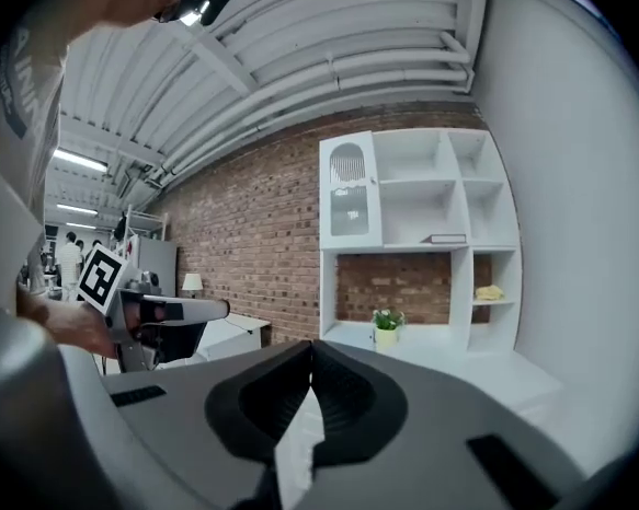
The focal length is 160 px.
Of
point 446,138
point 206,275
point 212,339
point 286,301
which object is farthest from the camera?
point 206,275

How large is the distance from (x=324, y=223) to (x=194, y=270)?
176.4 cm

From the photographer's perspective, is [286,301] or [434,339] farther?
[286,301]

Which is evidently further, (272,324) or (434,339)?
(272,324)

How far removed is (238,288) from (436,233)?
1.573 m

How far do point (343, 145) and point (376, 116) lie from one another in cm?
67.9

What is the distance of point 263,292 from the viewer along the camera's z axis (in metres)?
1.288

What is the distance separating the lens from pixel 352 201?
0.787 metres

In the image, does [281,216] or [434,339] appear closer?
[434,339]

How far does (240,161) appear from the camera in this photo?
1554mm

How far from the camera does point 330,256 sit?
0.944 m

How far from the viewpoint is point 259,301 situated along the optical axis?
1296mm

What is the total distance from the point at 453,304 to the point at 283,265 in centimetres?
113.8

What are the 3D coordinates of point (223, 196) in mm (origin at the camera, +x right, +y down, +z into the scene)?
(-1037, -643, 1584)

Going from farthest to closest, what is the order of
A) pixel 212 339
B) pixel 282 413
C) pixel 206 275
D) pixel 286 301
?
pixel 206 275, pixel 286 301, pixel 212 339, pixel 282 413

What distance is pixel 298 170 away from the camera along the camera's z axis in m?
1.283

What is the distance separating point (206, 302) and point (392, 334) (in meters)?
0.900

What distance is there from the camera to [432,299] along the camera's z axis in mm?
880

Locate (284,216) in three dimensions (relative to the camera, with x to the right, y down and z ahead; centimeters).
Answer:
(-27.7, -31.1, 128.3)

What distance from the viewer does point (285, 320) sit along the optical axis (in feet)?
3.933

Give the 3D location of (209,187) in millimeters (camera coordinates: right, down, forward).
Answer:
(-1317, -828, 1702)

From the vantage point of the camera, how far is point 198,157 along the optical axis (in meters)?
1.561

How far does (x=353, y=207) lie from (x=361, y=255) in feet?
1.226
